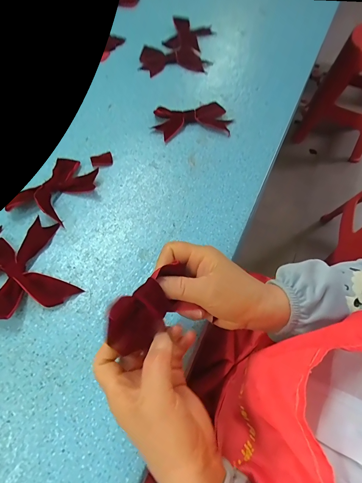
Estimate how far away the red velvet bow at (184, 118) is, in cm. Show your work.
Endpoints: (152, 128), (232, 120)
Physical size ≈ 14.7 cm
Size in pixels = sqrt((232 - 152)^2 + (128 - 120)^2) = 80 px
Focal length ≈ 280 px
Depth = focal length * physical size / size in pixels = 280 * 14.7 / 80 = 51.5 cm
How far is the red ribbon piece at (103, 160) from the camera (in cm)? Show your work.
Endpoints: (91, 163), (112, 157)
Physical size ≈ 3.6 cm
Size in pixels = sqrt((112 - 91)^2 + (163 - 157)^2) = 22 px
Depth = focal length * physical size / size in pixels = 280 * 3.6 / 22 = 45.8 cm
